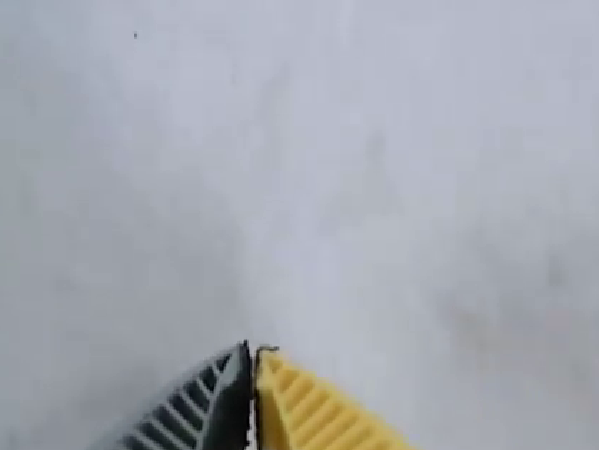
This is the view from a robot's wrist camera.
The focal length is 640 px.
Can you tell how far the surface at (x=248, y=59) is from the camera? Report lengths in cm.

16.3

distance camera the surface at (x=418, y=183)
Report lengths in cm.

15.7

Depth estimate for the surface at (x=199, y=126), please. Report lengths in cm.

16.0

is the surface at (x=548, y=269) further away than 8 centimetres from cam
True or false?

True

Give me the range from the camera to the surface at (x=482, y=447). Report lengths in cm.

14.5

